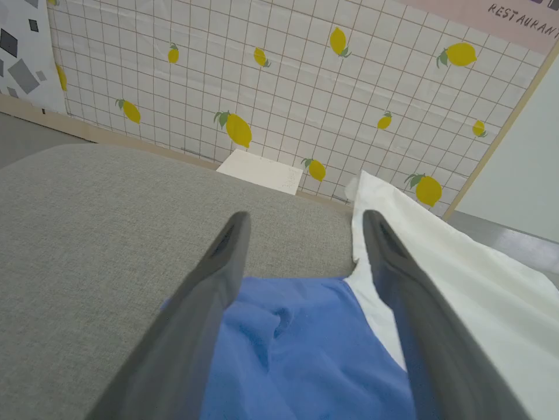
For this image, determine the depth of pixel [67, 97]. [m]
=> 0.856 m
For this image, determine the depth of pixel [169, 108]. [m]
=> 0.809 m
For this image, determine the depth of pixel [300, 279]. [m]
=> 0.225 m
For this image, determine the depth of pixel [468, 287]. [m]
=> 0.285 m
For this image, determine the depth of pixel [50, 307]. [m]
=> 0.184 m
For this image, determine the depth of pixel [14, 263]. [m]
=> 0.201 m
